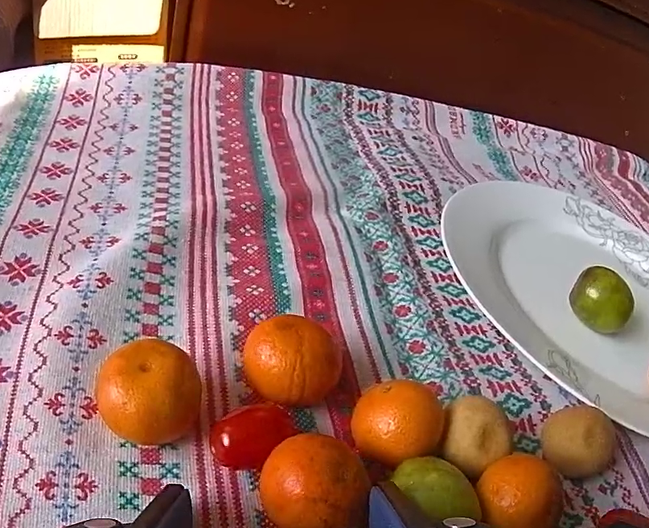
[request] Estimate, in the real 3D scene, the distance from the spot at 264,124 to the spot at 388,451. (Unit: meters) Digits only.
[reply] 0.253
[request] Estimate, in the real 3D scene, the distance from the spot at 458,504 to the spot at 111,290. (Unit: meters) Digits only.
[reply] 0.149
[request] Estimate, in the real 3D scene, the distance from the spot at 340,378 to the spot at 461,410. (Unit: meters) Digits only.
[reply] 0.049
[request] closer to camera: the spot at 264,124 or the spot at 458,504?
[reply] spot at 458,504
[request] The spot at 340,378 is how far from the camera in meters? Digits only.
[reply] 0.220
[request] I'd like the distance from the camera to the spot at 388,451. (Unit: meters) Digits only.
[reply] 0.179
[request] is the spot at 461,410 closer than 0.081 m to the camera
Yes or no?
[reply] no
